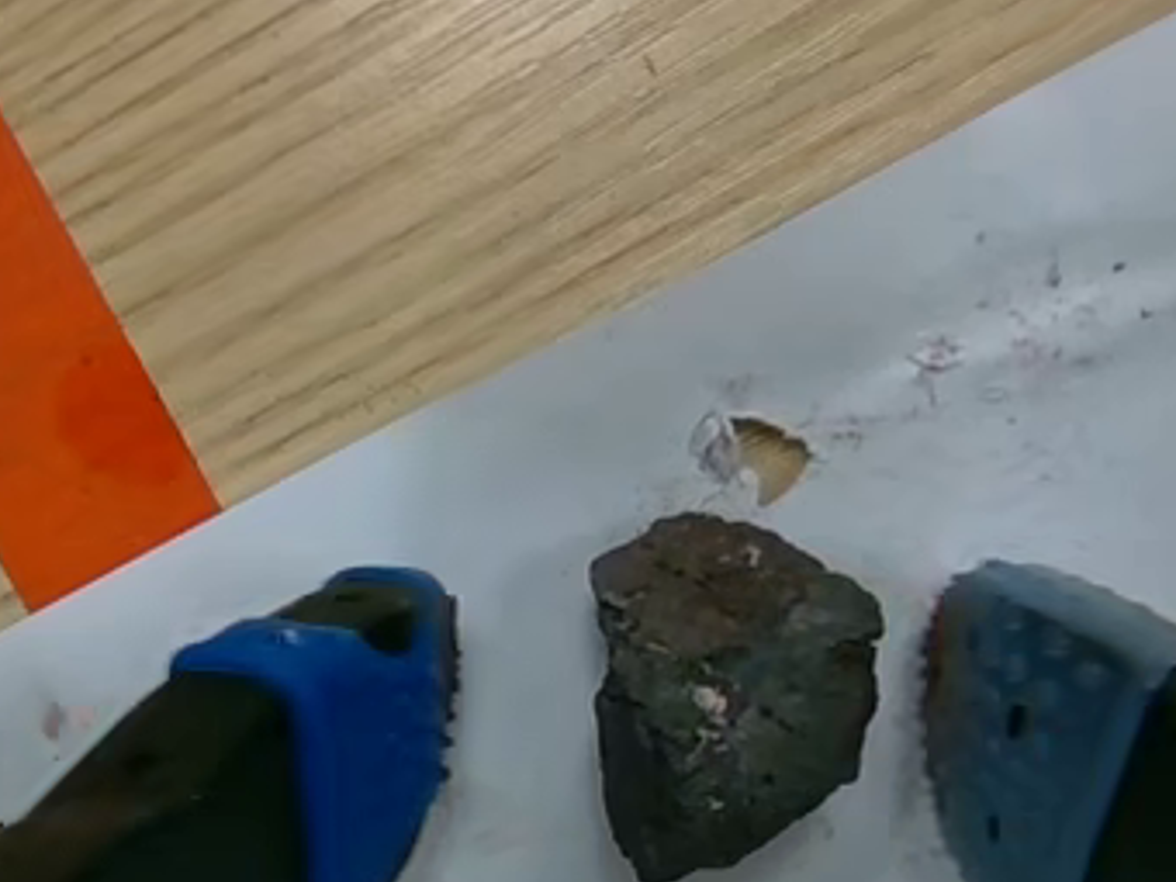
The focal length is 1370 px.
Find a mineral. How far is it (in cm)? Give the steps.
Pixel: (735, 690)
Edges: (732, 521), (748, 853)
Size in pixels = √((748 - 732)² + (853 - 521)²) = 332 px
Real size ≈ 2.7 cm
Distance from the camera = focal length × real size / size in pixels = 1370 × 2.7 / 332 = 11.1 cm
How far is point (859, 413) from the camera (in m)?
0.117
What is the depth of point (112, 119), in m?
0.116
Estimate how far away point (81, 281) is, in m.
0.118
